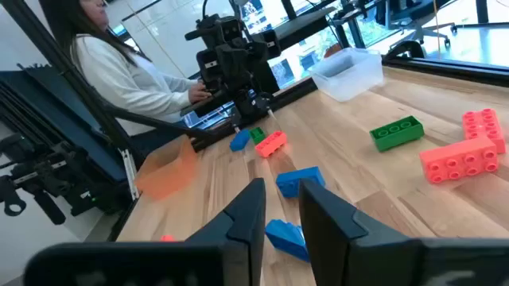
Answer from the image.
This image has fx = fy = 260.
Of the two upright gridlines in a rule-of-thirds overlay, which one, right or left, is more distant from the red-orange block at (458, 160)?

left

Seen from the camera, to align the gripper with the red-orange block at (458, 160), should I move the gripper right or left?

right

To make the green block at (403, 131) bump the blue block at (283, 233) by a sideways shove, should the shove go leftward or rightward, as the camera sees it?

leftward

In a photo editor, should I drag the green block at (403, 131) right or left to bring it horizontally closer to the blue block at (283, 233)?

left

